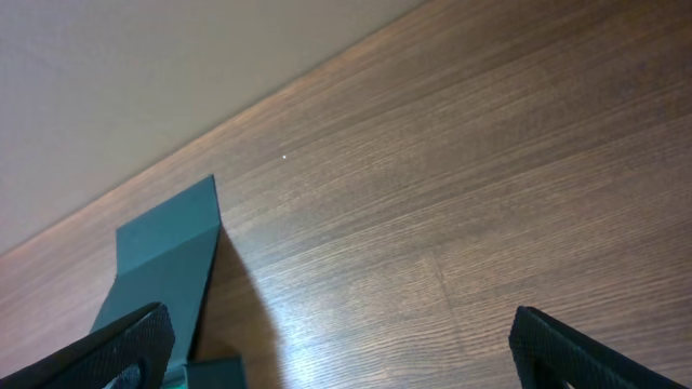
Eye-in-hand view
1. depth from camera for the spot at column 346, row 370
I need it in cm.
34.2
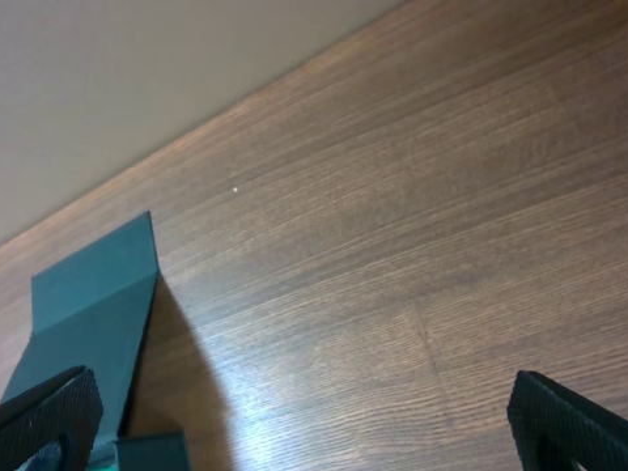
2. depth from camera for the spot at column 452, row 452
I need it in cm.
30.4
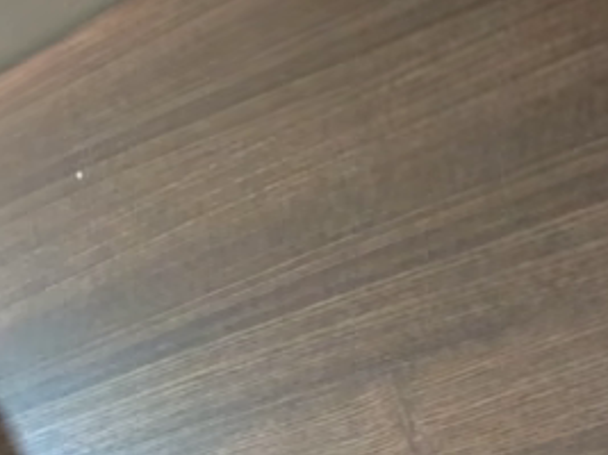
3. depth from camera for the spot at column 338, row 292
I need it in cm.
36.9
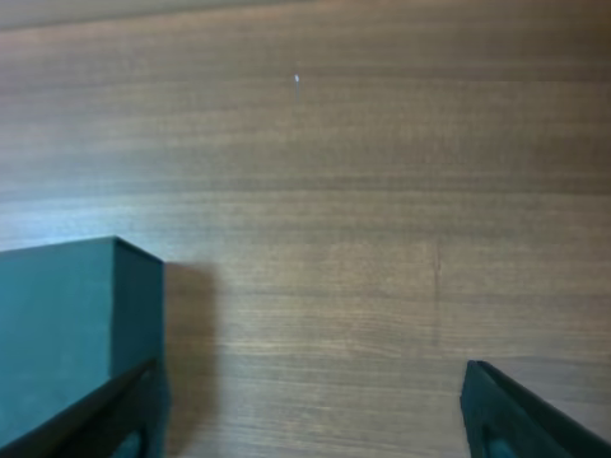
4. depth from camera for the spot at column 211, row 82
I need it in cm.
45.0
